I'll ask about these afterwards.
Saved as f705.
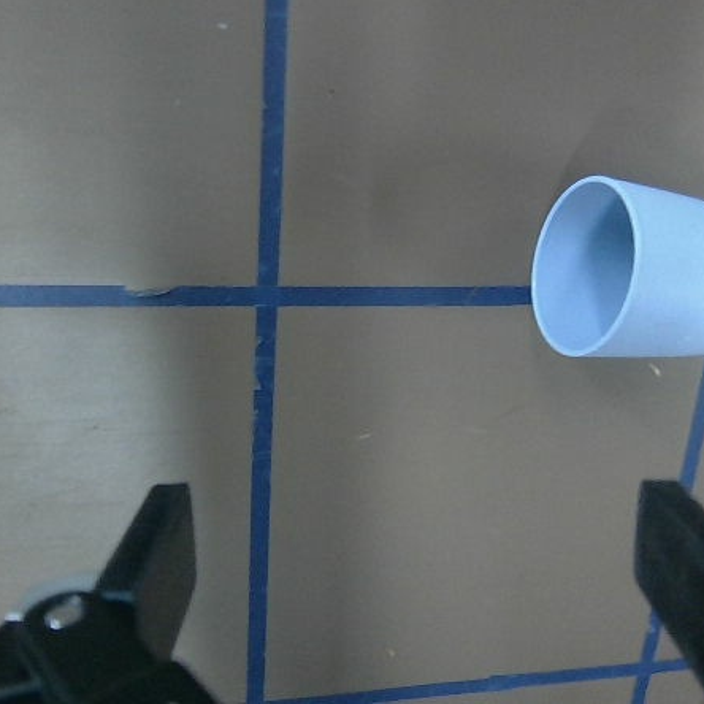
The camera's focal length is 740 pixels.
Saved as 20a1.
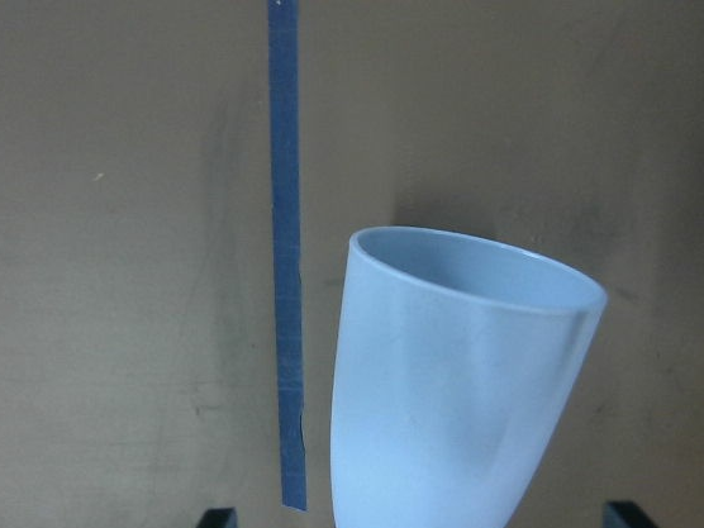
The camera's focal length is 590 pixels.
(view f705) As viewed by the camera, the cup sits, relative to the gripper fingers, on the right.
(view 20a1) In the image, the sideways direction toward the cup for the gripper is right.
